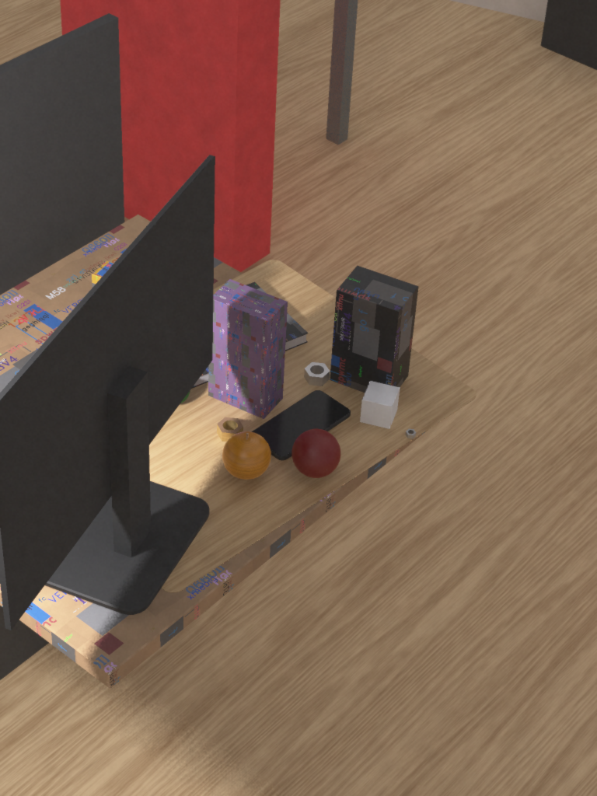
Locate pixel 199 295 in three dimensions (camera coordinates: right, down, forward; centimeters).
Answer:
(-12.8, -13.3, 213.3)

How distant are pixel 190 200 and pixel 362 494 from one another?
1.615 metres

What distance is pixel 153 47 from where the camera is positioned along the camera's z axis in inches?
151.48

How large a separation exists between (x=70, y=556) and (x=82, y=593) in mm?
67

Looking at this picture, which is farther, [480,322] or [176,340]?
[480,322]

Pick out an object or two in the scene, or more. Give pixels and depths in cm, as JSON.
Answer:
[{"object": "nut", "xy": [228, 425], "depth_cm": 230.8}]

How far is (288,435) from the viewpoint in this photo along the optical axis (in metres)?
2.296

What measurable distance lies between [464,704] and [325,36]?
255.0 cm

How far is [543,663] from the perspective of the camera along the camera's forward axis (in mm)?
3203

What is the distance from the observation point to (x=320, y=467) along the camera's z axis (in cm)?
220.7

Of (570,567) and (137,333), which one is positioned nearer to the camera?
(137,333)

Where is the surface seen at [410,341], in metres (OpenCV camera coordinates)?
(0.160, -0.081, 2.362)

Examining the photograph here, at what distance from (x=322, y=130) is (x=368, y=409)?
7.951ft

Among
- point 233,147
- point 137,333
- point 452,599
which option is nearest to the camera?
point 137,333

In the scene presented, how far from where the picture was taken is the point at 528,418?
3740 millimetres

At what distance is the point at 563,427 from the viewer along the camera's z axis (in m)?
3.722

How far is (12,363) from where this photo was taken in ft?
7.873

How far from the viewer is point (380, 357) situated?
2328 mm
